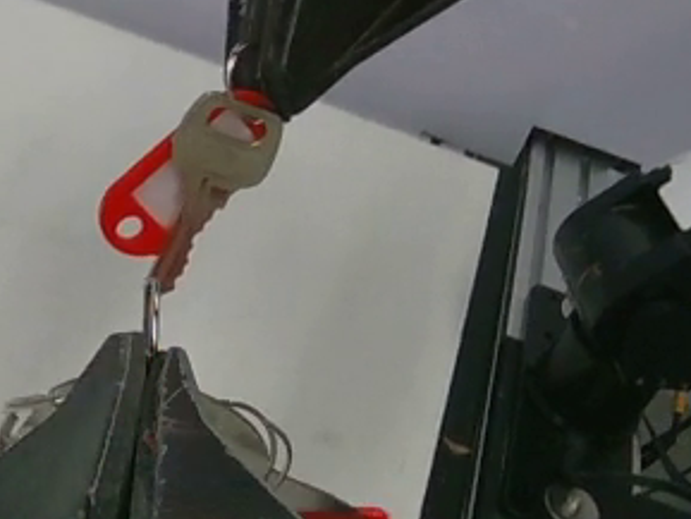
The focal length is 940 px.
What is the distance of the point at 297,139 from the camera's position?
736 mm

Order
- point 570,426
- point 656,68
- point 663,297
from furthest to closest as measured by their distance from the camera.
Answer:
point 656,68 > point 570,426 > point 663,297

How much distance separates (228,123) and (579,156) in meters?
0.657

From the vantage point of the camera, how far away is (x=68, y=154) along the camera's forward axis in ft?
2.092

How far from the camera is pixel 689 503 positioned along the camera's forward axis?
571 millimetres

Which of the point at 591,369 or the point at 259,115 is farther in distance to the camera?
the point at 591,369

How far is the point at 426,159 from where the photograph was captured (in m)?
0.767

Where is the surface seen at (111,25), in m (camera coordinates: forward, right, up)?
(0.841, -0.214, 0.216)

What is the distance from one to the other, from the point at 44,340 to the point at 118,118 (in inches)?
9.11

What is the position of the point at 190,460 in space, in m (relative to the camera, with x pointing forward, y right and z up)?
(0.094, -0.016, -0.020)

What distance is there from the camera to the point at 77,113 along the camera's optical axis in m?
0.677

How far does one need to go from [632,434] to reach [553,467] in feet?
0.199

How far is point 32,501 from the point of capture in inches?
3.17

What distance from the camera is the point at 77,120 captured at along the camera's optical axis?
0.672 meters

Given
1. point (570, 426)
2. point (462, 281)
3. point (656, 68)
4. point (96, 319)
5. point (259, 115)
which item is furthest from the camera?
point (656, 68)

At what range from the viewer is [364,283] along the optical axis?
0.631 metres

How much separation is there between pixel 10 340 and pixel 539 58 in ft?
1.613

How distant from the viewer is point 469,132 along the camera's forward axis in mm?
846

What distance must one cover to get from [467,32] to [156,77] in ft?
0.836

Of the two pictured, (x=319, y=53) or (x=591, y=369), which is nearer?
(x=319, y=53)

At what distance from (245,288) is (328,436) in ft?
0.382

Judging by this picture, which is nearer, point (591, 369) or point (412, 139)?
point (591, 369)

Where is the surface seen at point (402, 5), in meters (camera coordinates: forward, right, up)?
(0.244, 0.014, 0.064)
